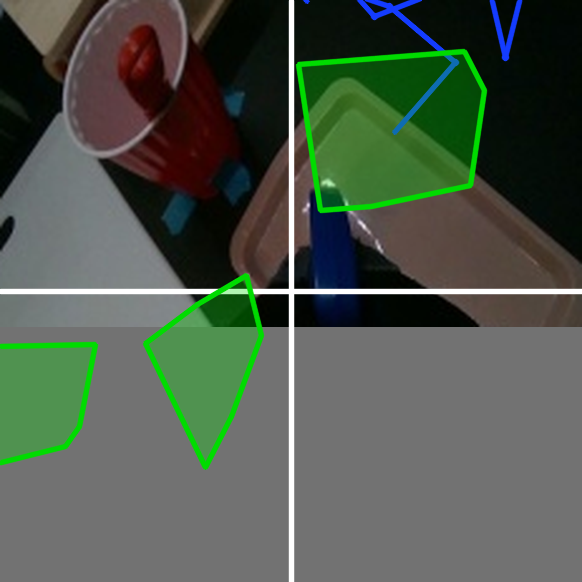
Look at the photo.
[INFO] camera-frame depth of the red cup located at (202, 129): 28.1 centimetres
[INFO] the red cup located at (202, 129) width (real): 10.0 centimetres
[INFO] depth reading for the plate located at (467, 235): 25.8 centimetres
